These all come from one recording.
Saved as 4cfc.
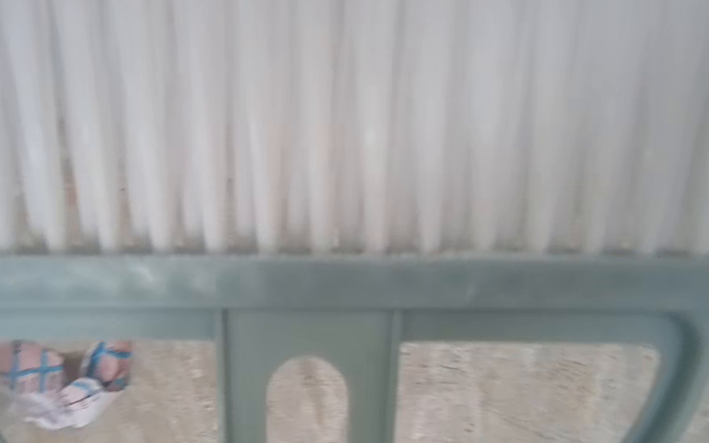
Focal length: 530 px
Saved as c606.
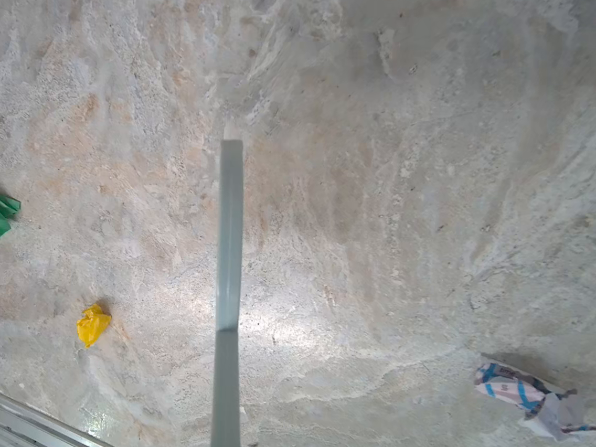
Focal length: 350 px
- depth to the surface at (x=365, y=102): 23.8 cm
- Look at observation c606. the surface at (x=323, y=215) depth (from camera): 25.2 cm
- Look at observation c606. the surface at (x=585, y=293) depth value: 23.7 cm
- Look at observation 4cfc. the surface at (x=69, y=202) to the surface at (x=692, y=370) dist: 8.9 cm
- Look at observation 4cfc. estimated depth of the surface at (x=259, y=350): 7.0 cm
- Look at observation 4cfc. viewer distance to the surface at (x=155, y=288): 6.7 cm
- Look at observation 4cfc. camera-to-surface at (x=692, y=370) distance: 7.7 cm
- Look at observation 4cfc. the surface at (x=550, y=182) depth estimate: 7.5 cm
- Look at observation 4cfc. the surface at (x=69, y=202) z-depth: 7.1 cm
